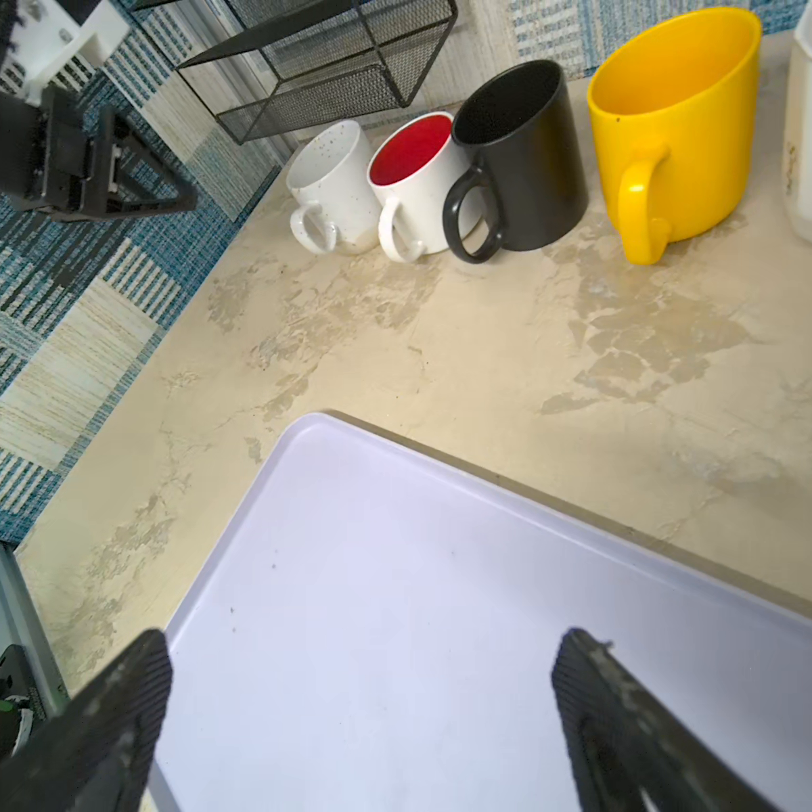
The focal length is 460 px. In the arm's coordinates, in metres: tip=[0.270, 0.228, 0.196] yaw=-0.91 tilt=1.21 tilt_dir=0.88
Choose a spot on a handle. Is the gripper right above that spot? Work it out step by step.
Handle: at (643, 229)
Spot straight below the gripper: (553, 735)
Offset right in the image: about 0.121 m
Offset up in the image: about 0.209 m
Image right, in the arm's axes = (cos(yaw), sin(yaw)) = (cos(-0.91), sin(-0.91)) = (0.614, -0.790)
Image up, in the arm's axes = (-sin(yaw), cos(yaw)) = (0.790, 0.614)
Move = offset right * image right + offset up * image up = 0.121 * (0.614, -0.790) + 0.209 * (0.790, 0.614) = (0.239, 0.033) m
Goal = tip + move = (0.270, 0.228) + (0.239, 0.033) = (0.509, 0.261) m
Distance to move = sqrt(0.239^2 + 0.033^2) = 0.241 m
Lined up (within 0.02 m)? 0.241 >= 0.02, so no
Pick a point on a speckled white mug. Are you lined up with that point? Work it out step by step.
Speckled white mug: at (327, 181)
Spot straight below the gripper: (553, 735)
Offset right in the image: about -0.077 m
Offset up in the image: about 0.401 m
Image right, in the arm's axes = (cos(yaw), sin(yaw)) = (cos(-0.91), sin(-0.91)) = (0.614, -0.790)
Image up, in the arm's axes = (-sin(yaw), cos(yaw)) = (0.790, 0.614)
Move = offset right * image right + offset up * image up = -0.077 * (0.614, -0.790) + 0.401 * (0.790, 0.614) = (0.270, 0.307) m
Goal = tip + move = (0.270, 0.228) + (0.270, 0.307) = (0.540, 0.535) m
Distance to move = sqrt(0.270^2 + 0.307^2) = 0.409 m
Lined up (within 0.02 m)? 0.409 >= 0.02, so no
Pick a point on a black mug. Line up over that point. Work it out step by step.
Black mug: at (516, 137)
Spot straight below the gripper: (553, 735)
Offset right in the image: about 0.078 m, ignoring height (the point only appears left of the landing spot because of the viewpoint)
Offset up in the image: about 0.296 m
Image right, in the arm's axes = (cos(yaw), sin(yaw)) = (cos(-0.91), sin(-0.91)) = (0.614, -0.790)
Image up, in the arm's axes = (-sin(yaw), cos(yaw)) = (0.790, 0.614)
Move = offset right * image right + offset up * image up = 0.078 * (0.614, -0.790) + 0.296 * (0.790, 0.614) = (0.282, 0.120) m
Goal = tip + move = (0.270, 0.228) + (0.282, 0.120) = (0.552, 0.348) m
Distance to move = sqrt(0.282^2 + 0.120^2) = 0.306 m
Lined up to begin with (within 0.02 m)? 0.306 >= 0.02, so no
